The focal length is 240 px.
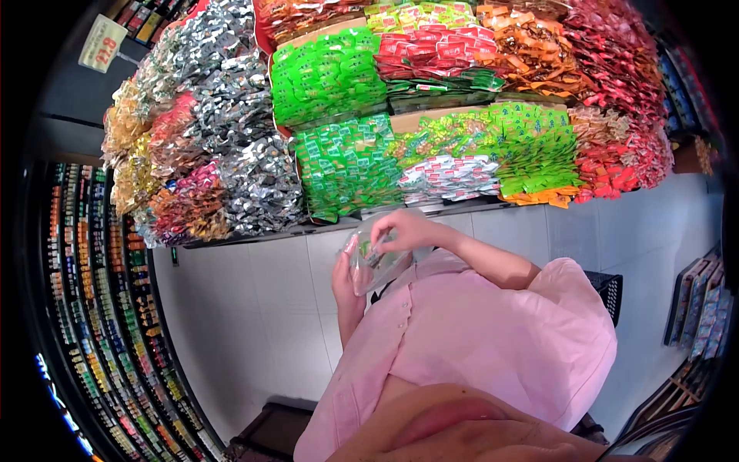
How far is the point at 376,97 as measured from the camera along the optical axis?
1.653ft

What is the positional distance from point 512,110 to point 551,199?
31.1 cm

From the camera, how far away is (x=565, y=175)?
0.558 m

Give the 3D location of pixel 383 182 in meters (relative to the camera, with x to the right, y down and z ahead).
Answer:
(0.013, -0.152, 0.660)

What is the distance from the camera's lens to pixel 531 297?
0.222 metres

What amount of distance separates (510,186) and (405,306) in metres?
0.483

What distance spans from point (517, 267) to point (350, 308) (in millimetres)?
340

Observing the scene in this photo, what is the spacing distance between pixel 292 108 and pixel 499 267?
23.81 inches

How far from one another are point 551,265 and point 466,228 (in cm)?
144.8

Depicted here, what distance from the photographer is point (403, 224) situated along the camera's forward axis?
0.450 meters

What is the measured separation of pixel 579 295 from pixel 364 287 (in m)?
0.387

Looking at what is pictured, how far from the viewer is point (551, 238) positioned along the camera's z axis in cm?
158.5

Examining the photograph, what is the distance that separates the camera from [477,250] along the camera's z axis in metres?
0.428

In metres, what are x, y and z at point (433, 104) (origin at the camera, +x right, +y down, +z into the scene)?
(0.153, -0.370, 0.578)

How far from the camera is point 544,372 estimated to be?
13.9 centimetres

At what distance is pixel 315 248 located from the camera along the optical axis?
189.7 cm

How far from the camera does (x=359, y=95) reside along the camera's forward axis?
0.500 meters

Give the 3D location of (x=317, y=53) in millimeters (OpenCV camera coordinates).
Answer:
(-152, -451, 440)
